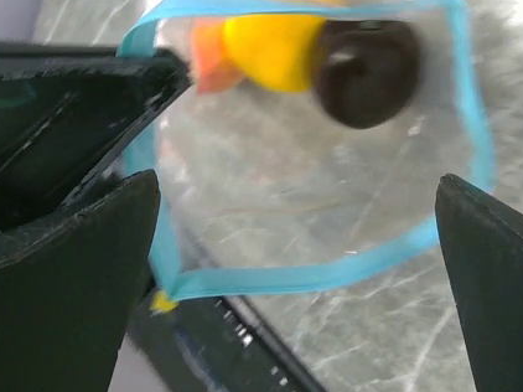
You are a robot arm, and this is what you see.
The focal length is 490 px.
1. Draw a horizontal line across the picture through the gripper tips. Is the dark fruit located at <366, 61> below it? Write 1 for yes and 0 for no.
0.
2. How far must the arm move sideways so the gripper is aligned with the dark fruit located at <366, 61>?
Right by 3.2 cm.
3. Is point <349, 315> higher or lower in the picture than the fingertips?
Lower.
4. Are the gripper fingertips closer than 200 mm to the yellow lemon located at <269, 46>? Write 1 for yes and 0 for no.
1
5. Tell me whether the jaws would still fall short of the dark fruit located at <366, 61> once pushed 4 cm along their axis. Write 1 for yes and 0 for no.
1
